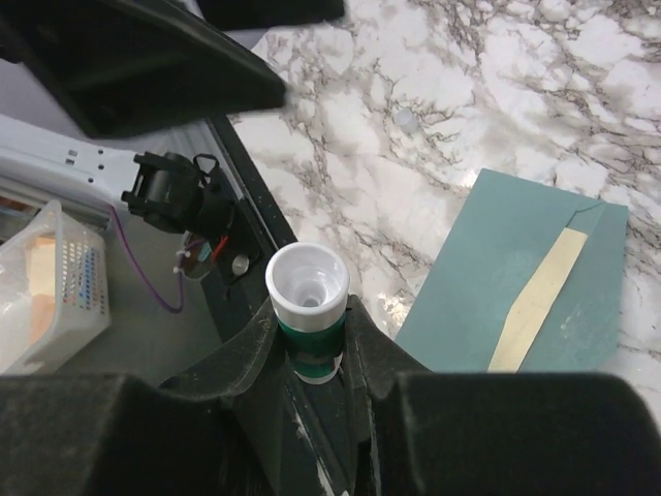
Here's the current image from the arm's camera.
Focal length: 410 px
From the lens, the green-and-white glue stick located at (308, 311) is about 9.5 cm away.
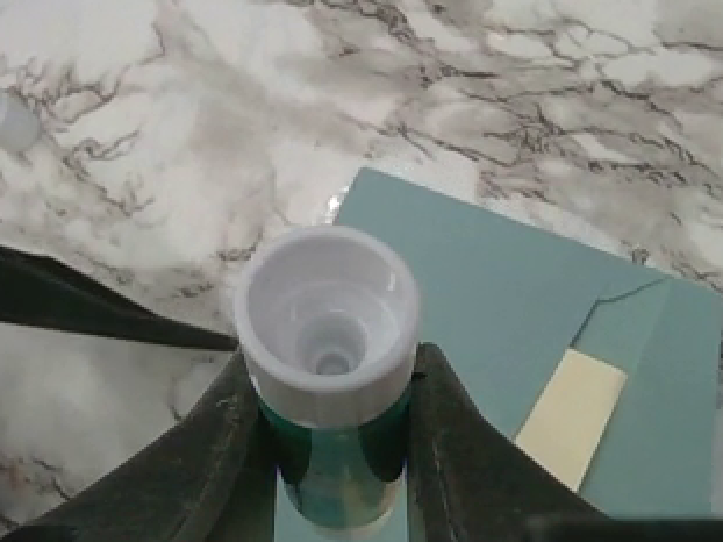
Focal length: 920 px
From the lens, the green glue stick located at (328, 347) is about 11.0 cm away.
